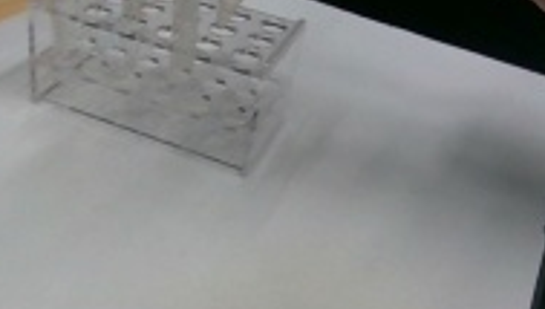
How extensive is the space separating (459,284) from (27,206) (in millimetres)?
234

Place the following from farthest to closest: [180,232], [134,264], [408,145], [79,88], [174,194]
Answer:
[408,145], [79,88], [174,194], [180,232], [134,264]

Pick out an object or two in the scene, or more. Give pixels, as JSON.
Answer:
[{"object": "clear plastic rack", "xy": [168, 85]}]

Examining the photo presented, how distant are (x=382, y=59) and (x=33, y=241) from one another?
34.7 centimetres

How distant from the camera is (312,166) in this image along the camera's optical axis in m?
0.407

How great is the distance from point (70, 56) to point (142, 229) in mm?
126

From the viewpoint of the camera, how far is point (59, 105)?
1.330 ft

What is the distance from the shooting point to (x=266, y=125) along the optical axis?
39.3 centimetres

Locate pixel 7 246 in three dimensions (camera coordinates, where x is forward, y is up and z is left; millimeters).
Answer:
(297, -46, 133)

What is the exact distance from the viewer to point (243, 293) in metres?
0.307

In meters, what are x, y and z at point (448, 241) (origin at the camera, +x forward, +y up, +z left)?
(0.372, -0.050, -0.098)

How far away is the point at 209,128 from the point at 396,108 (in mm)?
170

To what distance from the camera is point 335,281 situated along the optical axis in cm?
32.8

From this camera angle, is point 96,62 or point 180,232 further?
point 96,62

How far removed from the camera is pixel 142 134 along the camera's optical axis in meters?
0.396

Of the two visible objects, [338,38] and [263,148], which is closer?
[263,148]

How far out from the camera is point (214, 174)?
0.379 meters

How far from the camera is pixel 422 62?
56.0 centimetres
